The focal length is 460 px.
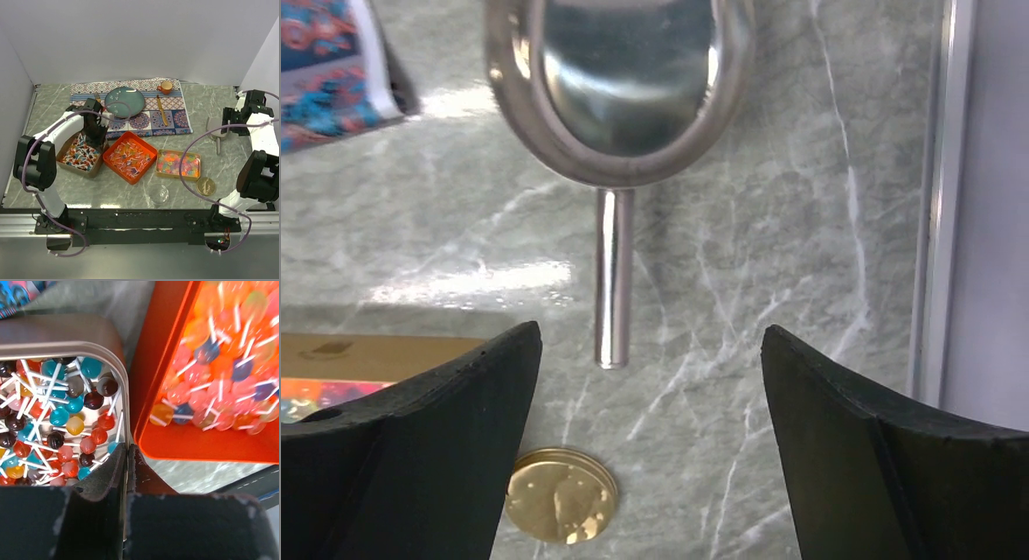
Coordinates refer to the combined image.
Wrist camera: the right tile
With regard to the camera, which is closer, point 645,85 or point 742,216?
point 645,85

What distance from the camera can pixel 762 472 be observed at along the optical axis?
0.334m

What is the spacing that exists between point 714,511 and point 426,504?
31.3cm

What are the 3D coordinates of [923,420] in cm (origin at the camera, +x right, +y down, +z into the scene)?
(4.1, 2.3, 7.2)

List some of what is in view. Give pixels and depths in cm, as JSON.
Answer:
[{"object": "counter", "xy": [807, 209], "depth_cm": 26.2}]

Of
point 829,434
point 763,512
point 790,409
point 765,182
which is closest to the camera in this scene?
point 829,434

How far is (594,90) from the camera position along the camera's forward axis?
0.791 feet

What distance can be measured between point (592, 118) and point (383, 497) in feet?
0.701

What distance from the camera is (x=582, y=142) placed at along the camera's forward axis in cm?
25.0

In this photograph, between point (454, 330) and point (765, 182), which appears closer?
point (765, 182)

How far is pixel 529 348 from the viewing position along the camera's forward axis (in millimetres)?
139

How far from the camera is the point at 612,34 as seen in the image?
0.231 meters

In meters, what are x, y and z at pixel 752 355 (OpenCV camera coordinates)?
(0.057, 0.051, 0.298)

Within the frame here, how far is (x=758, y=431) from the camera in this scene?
12.60 inches

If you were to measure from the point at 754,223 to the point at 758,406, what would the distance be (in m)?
0.129

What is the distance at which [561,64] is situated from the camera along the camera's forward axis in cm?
23.7

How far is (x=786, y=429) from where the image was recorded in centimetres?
11.6

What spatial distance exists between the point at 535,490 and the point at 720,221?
0.233 metres
